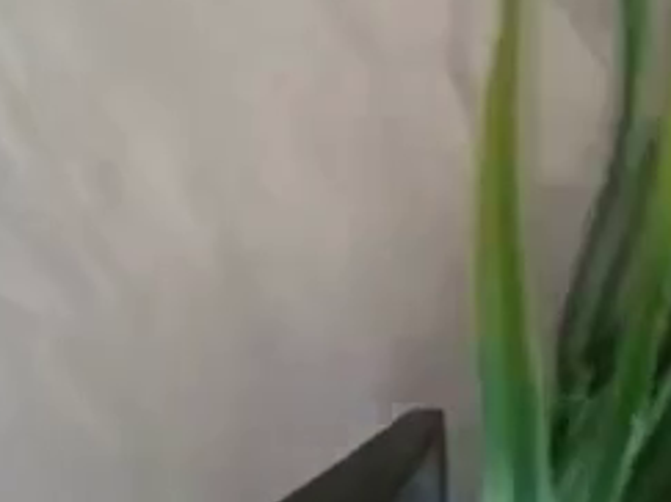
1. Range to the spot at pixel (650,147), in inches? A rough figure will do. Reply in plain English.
From where the picture was taken, the spot at pixel (650,147) is about 5 inches away.
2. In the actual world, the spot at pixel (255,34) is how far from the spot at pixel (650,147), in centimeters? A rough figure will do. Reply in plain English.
In the real scene, the spot at pixel (255,34) and the spot at pixel (650,147) are separated by 6 centimeters, point to point.
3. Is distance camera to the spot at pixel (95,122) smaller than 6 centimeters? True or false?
false
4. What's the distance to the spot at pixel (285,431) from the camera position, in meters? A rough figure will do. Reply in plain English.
In this image, the depth of the spot at pixel (285,431) is roughly 0.13 meters.
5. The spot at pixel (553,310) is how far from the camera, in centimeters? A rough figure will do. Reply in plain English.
Measured from the camera, the spot at pixel (553,310) is 12 centimeters away.
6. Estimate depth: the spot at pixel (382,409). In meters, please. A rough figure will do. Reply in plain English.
The range from the camera to the spot at pixel (382,409) is 0.12 meters.
